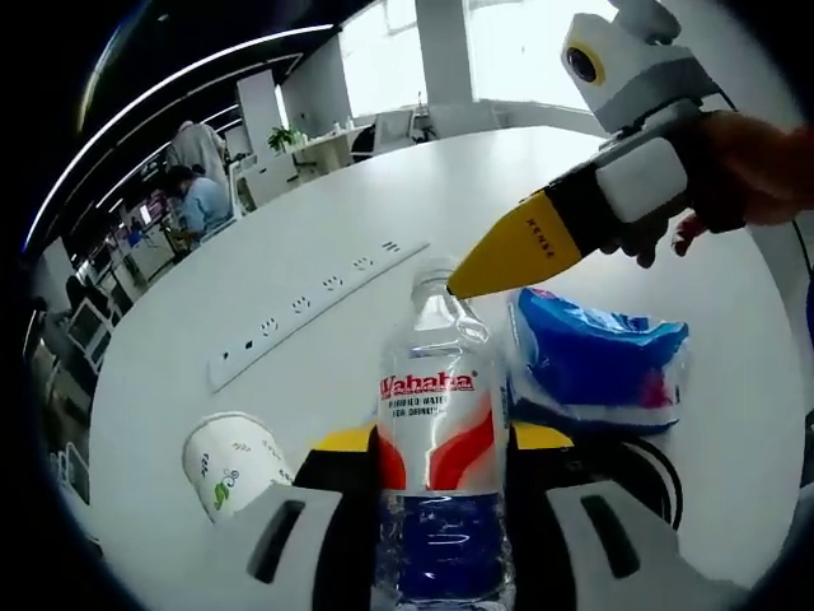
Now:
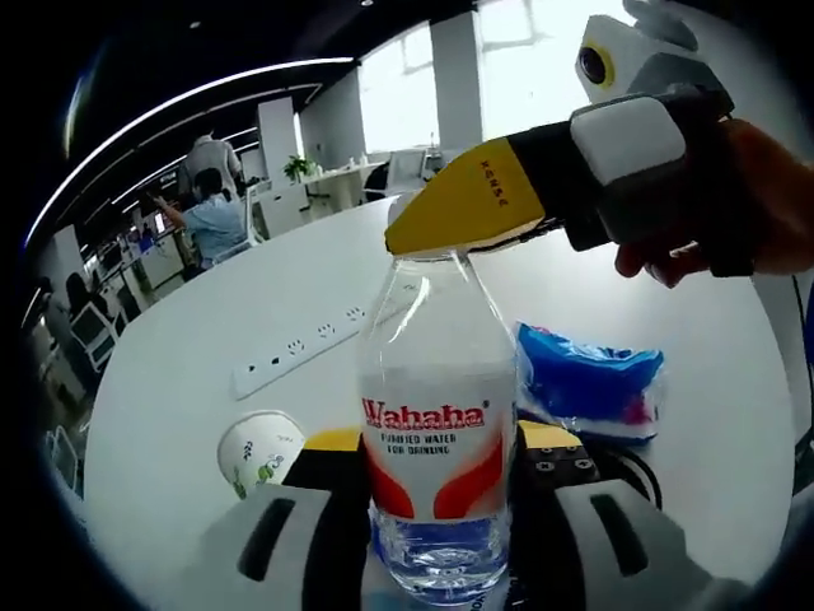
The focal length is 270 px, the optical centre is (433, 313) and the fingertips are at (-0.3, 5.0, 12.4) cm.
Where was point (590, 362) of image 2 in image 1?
[607, 335]
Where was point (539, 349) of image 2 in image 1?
[545, 319]
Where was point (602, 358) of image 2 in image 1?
[619, 329]
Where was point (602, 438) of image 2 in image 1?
[617, 428]
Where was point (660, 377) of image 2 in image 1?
[683, 353]
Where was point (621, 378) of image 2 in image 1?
[640, 354]
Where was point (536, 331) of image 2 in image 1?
[539, 296]
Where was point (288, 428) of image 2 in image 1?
[249, 433]
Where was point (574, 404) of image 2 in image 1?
[586, 386]
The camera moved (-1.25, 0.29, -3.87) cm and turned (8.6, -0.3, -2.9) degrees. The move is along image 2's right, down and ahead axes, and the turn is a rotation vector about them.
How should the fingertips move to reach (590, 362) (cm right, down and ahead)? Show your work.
Same point in image 1: (607, 335)
Lens distortion: too large to triangulate
Depth by eye ~ 16.8 cm
Right of the camera ~ 11.3 cm
Down from the camera ~ 3.5 cm
From the fingertips = (right, down, depth) - fingertips = (11.3, 3.5, 16.8) - (-0.3, 5.0, 12.4) = (11.6, -1.5, 4.4) cm
Would the fingertips close on that exact spot? no
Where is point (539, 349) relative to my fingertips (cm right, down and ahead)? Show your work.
Same point in image 1: (545, 319)
Lens distortion: too large to triangulate
Depth by eye ~ 17.7 cm
Right of the camera ~ 7.5 cm
Down from the camera ~ 2.5 cm
From the fingertips = (right, down, depth) - fingertips = (7.5, 2.5, 17.7) - (-0.3, 5.0, 12.4) = (7.8, -2.5, 5.3) cm
Would the fingertips close on that exact spot? no
